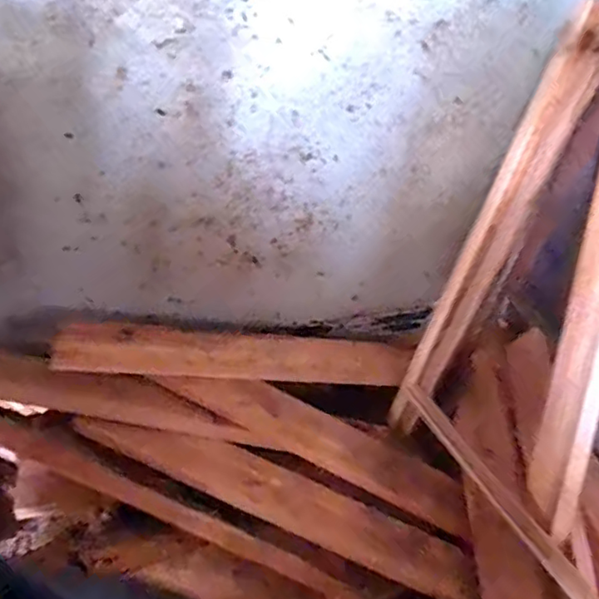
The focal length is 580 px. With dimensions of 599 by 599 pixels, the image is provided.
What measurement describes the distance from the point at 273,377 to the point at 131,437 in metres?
0.156

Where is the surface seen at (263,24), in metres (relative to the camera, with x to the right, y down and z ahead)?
(-0.030, -0.228, 0.477)

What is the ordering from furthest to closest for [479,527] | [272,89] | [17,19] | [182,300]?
[182,300] > [479,527] > [272,89] > [17,19]

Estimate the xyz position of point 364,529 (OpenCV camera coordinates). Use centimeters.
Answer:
(6.6, 23.1, 59.4)

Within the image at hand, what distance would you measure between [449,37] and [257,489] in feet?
1.571

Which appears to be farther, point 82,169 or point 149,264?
point 149,264

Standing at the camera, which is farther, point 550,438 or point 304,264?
point 304,264

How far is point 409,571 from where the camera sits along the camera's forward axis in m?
0.572

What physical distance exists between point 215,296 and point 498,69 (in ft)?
1.231

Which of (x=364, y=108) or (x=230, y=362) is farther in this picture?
(x=230, y=362)

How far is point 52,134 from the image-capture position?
0.512 metres

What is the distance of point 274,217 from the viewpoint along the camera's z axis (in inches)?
23.70

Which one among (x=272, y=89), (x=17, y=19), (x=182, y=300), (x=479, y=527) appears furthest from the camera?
(x=182, y=300)

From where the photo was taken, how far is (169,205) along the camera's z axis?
569mm

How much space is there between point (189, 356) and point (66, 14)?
1.108ft

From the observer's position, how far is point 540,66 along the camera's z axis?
0.556 meters

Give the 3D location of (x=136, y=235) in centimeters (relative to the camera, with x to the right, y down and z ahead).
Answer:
(-16.1, -6.4, 58.4)

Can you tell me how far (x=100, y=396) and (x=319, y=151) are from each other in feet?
1.078

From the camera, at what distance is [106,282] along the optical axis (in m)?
0.607

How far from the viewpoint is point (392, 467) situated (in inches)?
24.93

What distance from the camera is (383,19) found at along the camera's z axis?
0.492 m

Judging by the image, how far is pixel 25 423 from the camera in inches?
23.81

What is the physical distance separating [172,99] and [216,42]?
0.063 meters
